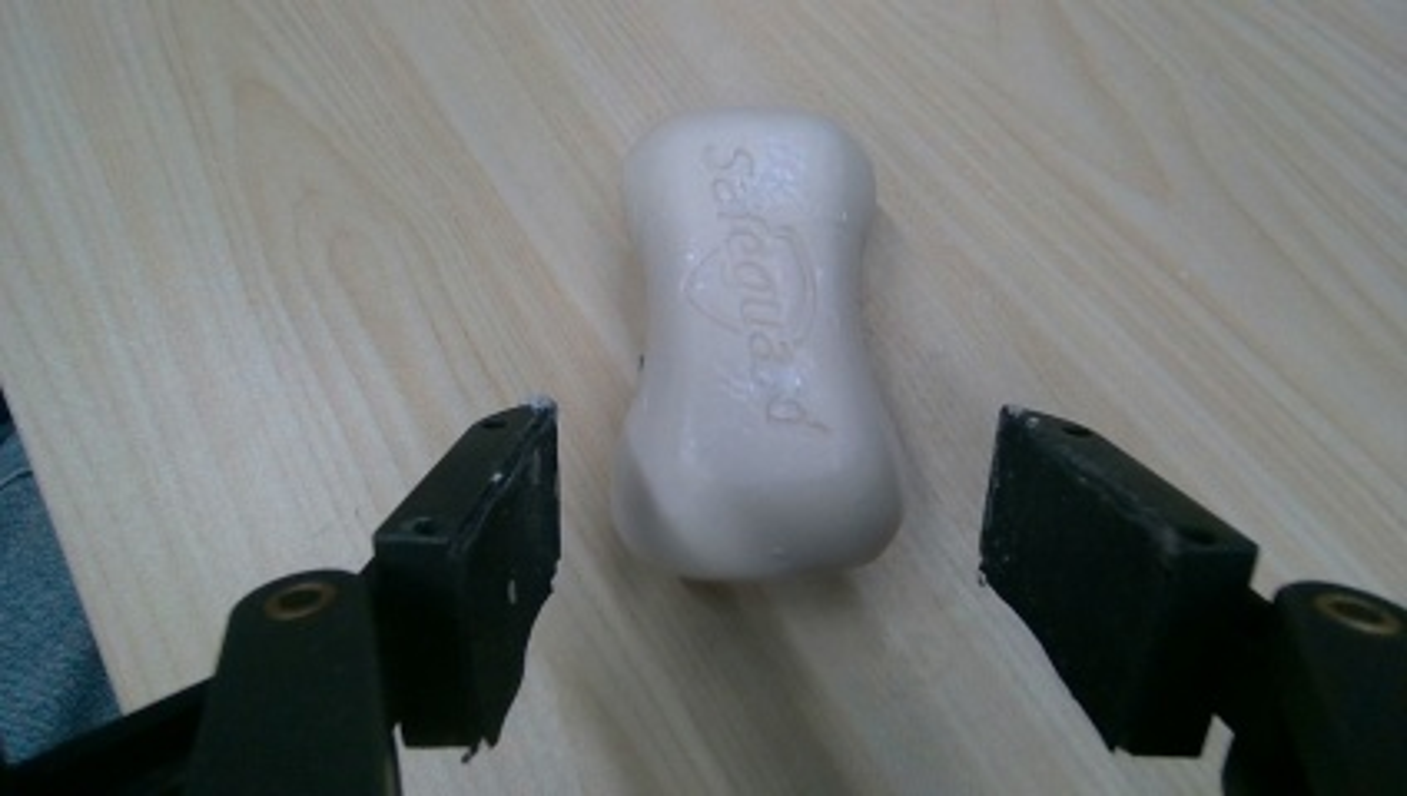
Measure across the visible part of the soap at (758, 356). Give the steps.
Real size ≈ 8.8 cm
Edges: (758, 111), (758, 578)
Size in the image = 578 − 111 = 467 px
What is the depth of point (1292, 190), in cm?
17.4
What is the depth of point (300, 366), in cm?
15.1
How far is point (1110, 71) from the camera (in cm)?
18.4
